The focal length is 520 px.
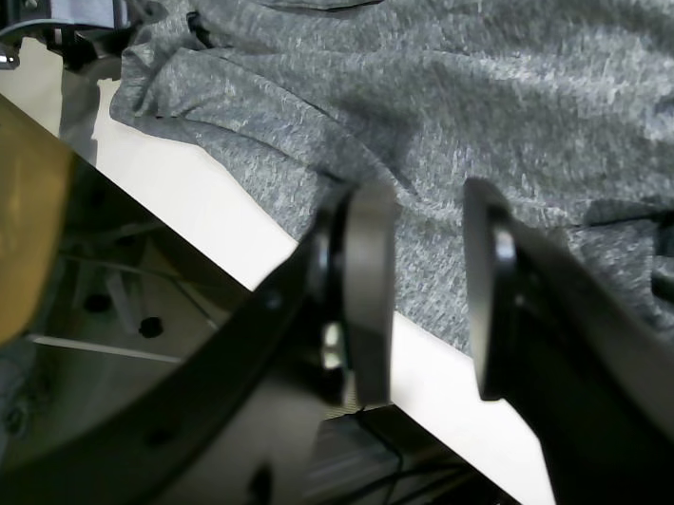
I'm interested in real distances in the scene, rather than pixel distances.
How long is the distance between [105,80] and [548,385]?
590mm

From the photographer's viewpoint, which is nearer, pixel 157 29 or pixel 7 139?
pixel 157 29

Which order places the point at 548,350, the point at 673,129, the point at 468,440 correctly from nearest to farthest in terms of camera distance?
the point at 548,350, the point at 673,129, the point at 468,440

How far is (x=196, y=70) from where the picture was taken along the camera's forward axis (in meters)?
0.421

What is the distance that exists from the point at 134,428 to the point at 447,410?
23.6cm

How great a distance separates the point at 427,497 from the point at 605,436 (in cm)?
40.7

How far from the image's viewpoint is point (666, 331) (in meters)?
0.180

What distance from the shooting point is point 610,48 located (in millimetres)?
187

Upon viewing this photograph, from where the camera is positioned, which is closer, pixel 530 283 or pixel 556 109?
pixel 530 283

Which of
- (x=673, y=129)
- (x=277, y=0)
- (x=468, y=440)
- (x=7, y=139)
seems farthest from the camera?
(x=7, y=139)

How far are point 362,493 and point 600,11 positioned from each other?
0.348 metres

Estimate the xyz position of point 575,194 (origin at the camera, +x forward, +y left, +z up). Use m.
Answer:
(0.211, -0.103, 0.025)

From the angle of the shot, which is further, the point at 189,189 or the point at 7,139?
the point at 7,139

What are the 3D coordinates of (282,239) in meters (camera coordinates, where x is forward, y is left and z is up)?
(0.363, 0.034, 0.009)

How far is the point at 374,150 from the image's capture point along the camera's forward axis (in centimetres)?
30.7

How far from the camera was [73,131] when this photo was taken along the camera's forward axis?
1.974ft

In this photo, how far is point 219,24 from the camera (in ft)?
1.335

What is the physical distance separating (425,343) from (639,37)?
0.590ft

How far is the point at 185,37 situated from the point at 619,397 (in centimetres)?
45.2

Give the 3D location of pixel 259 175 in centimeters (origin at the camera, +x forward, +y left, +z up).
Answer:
(37.5, 5.1, 5.4)

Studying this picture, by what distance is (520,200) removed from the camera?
0.224 metres

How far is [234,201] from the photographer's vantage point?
402 millimetres

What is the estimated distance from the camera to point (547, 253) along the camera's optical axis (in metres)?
0.084
